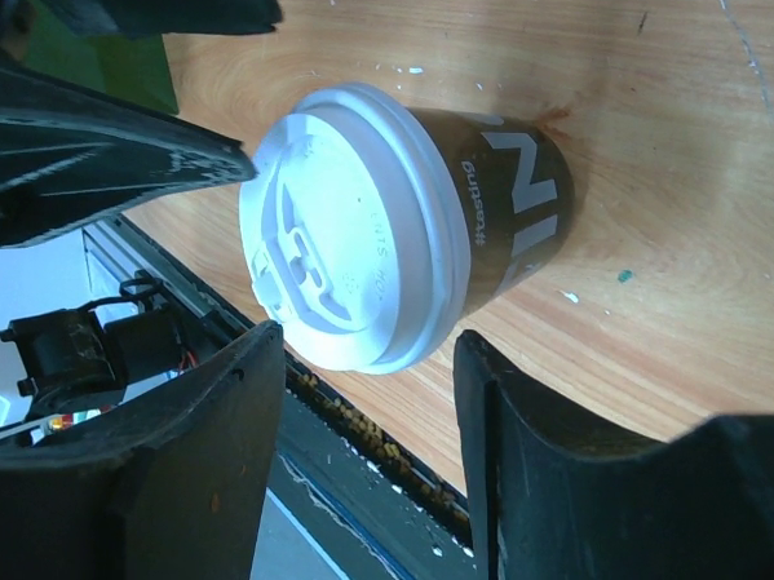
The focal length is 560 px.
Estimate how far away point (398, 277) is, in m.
0.143
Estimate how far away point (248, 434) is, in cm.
10.9
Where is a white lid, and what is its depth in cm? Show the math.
Location: (352, 217)
Opposite edges: (317, 92), (388, 372)
Span in pixels = sqrt((388 - 317)^2 + (372 - 92)^2) = 289 px
Real span ≈ 8.4 cm
Distance = focal length * real span / span in pixels = 560 * 8.4 / 289 = 16.3 cm
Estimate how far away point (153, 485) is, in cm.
6.6
